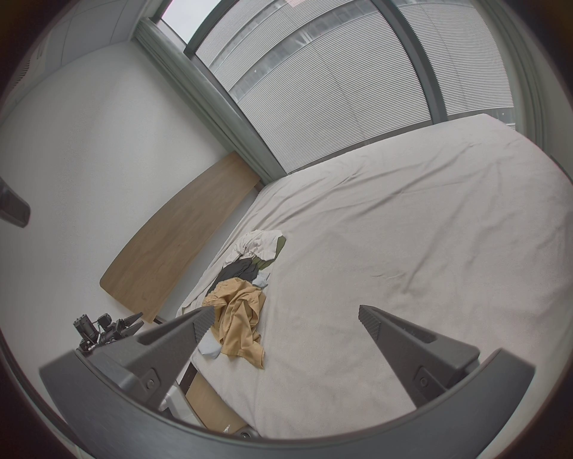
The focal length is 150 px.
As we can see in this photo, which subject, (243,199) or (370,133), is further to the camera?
(243,199)

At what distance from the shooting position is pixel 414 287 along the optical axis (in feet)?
0.847

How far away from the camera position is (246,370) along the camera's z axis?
1.083 feet

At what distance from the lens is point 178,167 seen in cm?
99.7

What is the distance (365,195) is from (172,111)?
65.32 inches

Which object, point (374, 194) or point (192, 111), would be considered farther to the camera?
point (192, 111)

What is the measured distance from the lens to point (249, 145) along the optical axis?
4.062 ft

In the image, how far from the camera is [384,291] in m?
0.298

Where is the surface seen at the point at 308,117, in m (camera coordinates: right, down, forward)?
(0.176, -0.884, 1.052)

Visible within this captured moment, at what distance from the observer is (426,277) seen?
254 millimetres

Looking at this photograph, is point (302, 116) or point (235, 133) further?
point (235, 133)

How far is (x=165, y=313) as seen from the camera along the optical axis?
0.769 m

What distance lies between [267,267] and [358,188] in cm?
51.0

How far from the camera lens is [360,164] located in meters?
0.771

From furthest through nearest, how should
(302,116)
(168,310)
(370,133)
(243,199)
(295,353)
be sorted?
(243,199) → (302,116) → (370,133) → (168,310) → (295,353)

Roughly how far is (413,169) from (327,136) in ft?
2.670

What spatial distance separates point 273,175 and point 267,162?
14.4 cm

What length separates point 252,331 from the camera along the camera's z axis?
410 mm

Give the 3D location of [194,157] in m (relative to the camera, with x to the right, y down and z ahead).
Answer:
(-0.779, -0.618, 1.116)

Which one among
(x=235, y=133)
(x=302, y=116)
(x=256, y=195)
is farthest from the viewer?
(x=256, y=195)

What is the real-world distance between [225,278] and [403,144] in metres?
1.143

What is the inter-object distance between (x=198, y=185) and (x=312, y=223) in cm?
93.7

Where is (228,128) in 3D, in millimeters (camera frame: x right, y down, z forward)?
(-501, -887, 1154)
